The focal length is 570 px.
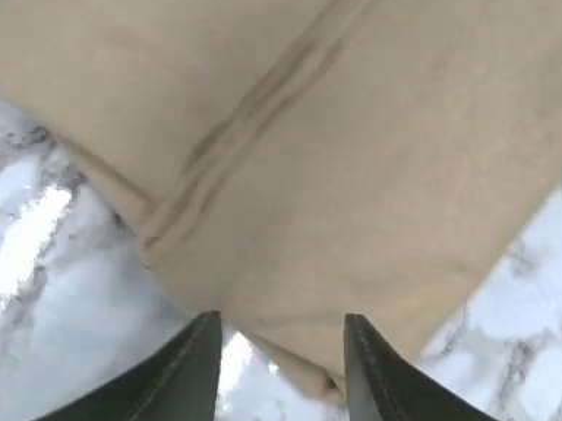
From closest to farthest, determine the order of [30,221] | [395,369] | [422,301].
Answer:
[395,369] < [30,221] < [422,301]

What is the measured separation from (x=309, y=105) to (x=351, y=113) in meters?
0.017

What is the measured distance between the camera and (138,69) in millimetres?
195

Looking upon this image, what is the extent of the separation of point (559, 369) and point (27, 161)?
23.8 centimetres

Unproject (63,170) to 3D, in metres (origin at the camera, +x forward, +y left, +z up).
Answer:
(0.197, 0.073, 0.013)

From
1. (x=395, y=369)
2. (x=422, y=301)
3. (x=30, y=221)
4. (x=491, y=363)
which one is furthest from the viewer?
(x=491, y=363)

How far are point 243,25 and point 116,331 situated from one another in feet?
0.380

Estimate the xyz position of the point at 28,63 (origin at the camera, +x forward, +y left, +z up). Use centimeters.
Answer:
(18.7, 7.9, 4.6)

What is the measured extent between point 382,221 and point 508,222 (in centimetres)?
5.2

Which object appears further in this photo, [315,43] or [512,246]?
[512,246]

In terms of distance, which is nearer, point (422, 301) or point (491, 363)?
point (422, 301)

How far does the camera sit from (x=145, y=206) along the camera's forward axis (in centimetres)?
20.0

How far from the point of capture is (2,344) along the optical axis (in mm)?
193

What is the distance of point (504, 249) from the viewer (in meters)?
0.223

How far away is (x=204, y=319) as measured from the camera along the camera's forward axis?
0.455 feet

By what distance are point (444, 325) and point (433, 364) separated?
0.024 metres

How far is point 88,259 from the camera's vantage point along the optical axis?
200mm

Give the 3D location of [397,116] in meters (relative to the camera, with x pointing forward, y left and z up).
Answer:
(0.220, -0.045, 0.036)

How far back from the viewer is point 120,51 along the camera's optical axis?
0.635 ft

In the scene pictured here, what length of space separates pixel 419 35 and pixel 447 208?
6.7 centimetres

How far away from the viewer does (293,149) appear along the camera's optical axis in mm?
210

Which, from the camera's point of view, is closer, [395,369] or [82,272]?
[395,369]

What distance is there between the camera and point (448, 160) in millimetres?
222
